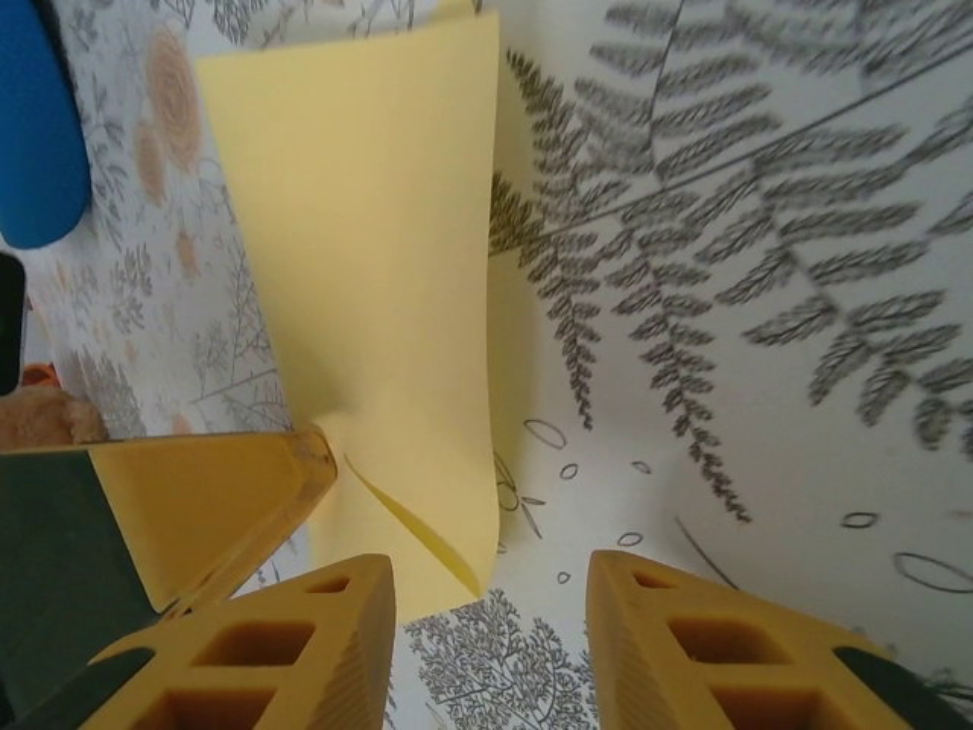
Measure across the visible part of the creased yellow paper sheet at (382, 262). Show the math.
True span ≈ 13.1 cm
Edge pixels: (347, 44), (439, 609)
Apparent span = √((439 - 347)² + (609 - 44)²) = 572 px
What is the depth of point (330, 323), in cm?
14.7
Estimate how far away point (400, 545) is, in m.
0.157
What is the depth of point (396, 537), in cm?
15.8
